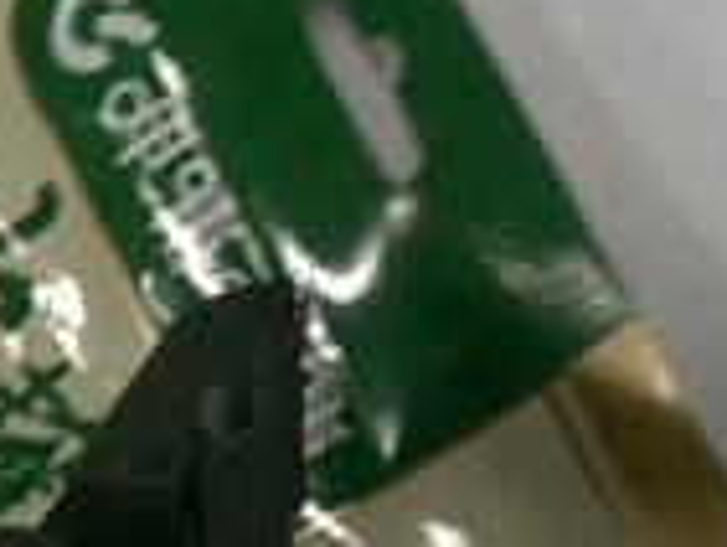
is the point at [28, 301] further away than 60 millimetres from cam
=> Yes.
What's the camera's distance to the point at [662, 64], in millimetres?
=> 118
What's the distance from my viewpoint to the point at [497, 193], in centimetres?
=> 11.2
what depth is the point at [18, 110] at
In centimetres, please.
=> 13.7
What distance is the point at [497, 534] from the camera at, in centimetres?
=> 10.9
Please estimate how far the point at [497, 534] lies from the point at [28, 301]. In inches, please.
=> 2.4
